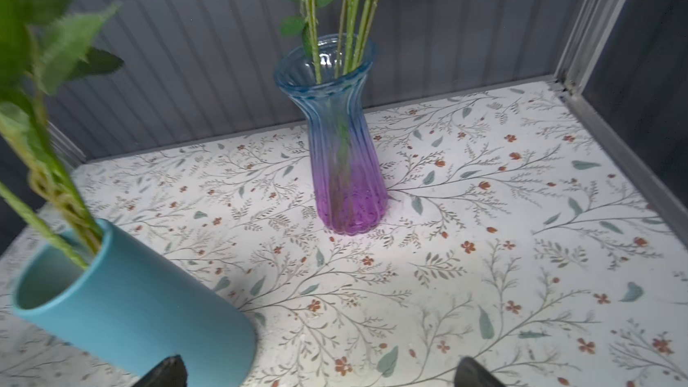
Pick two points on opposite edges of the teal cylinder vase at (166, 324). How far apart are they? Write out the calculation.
Real size: about 21.7 cm
Edge pixels: (36, 254), (249, 369)
Size in the image = sqrt((249 - 36)^2 + (369 - 254)^2) = 242 px
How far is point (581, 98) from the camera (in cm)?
48.9
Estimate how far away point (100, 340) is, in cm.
19.1
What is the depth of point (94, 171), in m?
0.71
